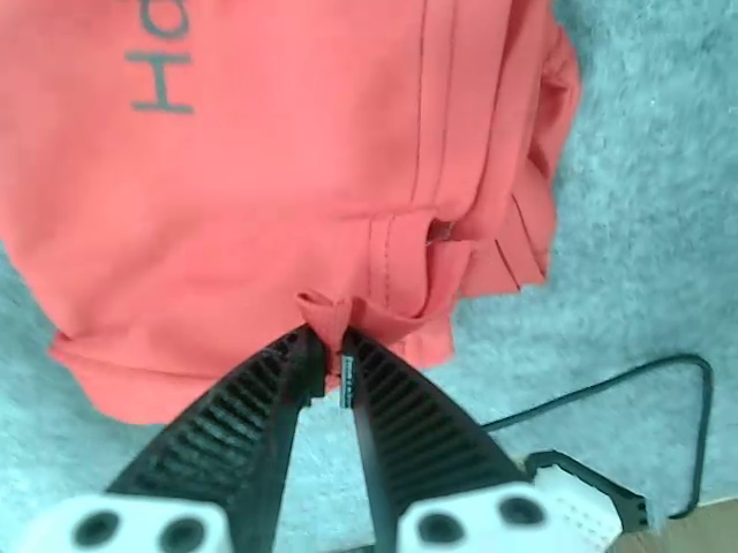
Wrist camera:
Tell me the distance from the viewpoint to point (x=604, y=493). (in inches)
That's 10.5 in.
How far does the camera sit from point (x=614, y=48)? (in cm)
It's roughly 15.1 cm from the lens.
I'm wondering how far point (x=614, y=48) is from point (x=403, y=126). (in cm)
They're about 6.5 cm apart.
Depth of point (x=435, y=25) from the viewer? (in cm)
Approximately 13.7 cm.
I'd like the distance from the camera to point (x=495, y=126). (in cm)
Estimated at 14.9 cm.
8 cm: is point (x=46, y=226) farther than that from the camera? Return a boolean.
true
